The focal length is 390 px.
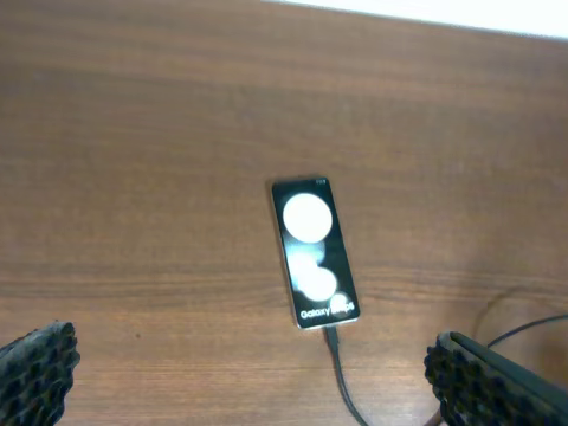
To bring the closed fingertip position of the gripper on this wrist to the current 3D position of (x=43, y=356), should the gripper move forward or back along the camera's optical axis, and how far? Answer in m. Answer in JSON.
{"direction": "back", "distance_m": 0.017}

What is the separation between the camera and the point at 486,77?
1.901 feet

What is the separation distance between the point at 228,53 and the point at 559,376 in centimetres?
55.0

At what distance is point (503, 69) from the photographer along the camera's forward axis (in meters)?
0.592

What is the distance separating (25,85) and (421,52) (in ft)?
1.717

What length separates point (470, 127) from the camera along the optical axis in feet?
1.776

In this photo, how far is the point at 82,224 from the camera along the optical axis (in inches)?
15.19

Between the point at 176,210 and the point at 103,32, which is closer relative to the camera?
the point at 176,210

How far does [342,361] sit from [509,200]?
31.0 cm

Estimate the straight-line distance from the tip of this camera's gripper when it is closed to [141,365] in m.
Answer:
0.314

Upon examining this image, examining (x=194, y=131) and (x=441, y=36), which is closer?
(x=194, y=131)

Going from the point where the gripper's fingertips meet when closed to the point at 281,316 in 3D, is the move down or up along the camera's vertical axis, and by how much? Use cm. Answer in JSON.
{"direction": "down", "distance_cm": 7.4}

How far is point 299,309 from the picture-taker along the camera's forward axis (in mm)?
403

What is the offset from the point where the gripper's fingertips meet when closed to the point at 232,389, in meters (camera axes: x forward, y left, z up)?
(0.275, 0.044, -0.138)

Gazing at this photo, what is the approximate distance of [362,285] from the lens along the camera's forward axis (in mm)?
434

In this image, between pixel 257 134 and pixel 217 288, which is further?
pixel 257 134

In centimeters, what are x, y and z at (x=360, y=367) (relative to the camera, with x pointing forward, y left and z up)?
(40.5, -7.9, -16.1)

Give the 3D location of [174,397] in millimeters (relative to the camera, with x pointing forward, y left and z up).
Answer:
(356, 104, -174)

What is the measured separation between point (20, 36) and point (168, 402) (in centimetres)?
44.9

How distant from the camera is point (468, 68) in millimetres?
577

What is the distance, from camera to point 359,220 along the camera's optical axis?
458mm

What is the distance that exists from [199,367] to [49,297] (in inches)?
6.34

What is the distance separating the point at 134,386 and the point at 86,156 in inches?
9.62

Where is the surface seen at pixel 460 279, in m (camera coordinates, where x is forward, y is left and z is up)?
(0.463, -0.207, -0.079)

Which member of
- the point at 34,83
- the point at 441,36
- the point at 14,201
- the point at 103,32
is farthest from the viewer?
the point at 441,36

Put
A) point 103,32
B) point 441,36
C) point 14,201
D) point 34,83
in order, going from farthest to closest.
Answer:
point 441,36 > point 103,32 > point 34,83 > point 14,201

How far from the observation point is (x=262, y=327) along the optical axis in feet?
1.295
